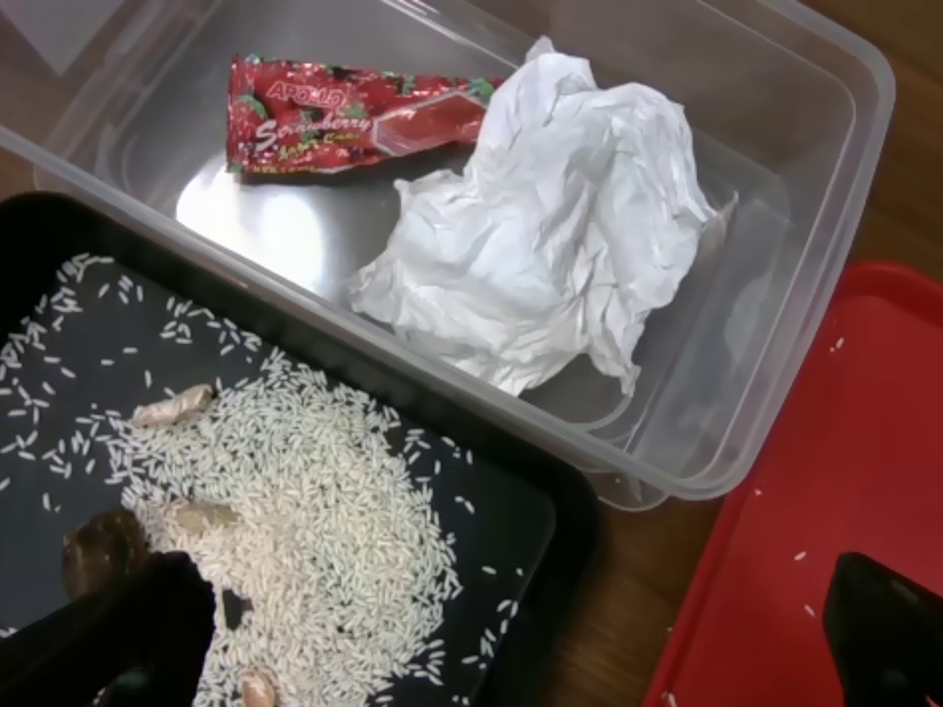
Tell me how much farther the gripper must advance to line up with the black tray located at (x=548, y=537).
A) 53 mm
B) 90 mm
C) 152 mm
C) 152 mm
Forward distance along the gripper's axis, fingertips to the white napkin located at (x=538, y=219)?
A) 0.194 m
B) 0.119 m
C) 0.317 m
A) 0.194 m
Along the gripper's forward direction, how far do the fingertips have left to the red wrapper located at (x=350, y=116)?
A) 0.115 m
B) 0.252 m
B) 0.252 m
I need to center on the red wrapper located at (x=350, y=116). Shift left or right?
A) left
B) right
A) left
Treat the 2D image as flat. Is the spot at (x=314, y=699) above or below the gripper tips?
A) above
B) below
B) below
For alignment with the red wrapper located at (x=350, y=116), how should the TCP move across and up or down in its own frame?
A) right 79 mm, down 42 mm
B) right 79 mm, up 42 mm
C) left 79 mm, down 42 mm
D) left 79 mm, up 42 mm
D) left 79 mm, up 42 mm
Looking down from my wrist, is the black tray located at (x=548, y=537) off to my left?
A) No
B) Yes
A) No
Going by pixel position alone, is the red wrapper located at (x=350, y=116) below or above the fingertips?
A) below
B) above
B) above
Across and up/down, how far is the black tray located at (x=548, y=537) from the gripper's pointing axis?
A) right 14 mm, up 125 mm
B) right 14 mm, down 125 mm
B) right 14 mm, down 125 mm
